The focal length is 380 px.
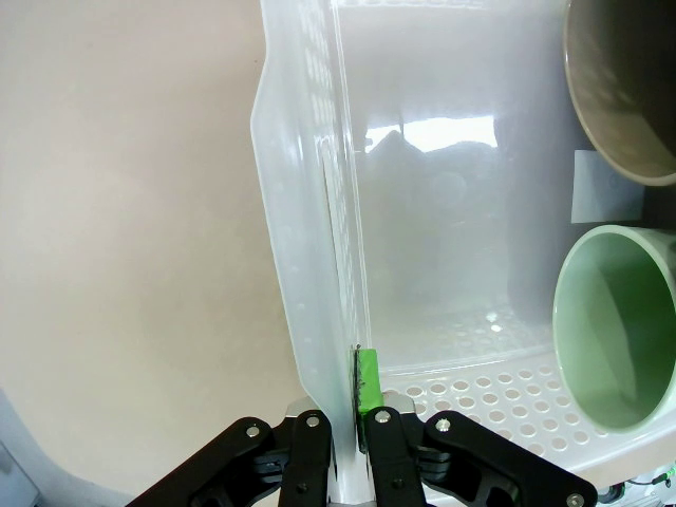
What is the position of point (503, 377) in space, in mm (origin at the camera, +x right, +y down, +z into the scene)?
(98, 70, 204)

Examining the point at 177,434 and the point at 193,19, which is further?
the point at 177,434

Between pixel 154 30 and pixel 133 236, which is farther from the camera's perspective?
pixel 133 236

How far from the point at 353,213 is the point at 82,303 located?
0.195 metres

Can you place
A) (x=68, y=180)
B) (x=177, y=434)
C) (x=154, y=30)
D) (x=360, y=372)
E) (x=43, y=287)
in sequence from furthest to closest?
(x=177, y=434)
(x=43, y=287)
(x=68, y=180)
(x=154, y=30)
(x=360, y=372)

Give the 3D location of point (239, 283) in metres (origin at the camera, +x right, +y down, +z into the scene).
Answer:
(-0.053, 0.013, 0.202)

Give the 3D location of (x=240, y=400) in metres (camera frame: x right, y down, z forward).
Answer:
(-0.065, 0.095, 0.238)

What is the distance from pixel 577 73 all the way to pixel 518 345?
0.518 ft

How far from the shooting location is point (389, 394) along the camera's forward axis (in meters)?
0.118

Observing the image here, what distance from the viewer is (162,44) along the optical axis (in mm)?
155

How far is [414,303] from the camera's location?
200 millimetres

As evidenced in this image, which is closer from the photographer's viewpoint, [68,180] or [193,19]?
[193,19]

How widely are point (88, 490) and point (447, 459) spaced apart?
1.625 ft

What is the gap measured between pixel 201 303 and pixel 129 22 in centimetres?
16.2

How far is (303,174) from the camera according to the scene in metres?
0.083

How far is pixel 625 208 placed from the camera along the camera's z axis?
0.588ft

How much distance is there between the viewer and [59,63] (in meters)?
0.160

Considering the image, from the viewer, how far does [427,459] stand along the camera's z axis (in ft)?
0.307

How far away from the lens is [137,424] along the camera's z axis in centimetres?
26.6

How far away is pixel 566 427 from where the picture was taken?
6.42 inches

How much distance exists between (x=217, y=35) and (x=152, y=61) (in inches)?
1.46

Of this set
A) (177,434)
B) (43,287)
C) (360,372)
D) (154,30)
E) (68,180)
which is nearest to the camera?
(360,372)

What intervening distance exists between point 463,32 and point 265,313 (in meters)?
0.178
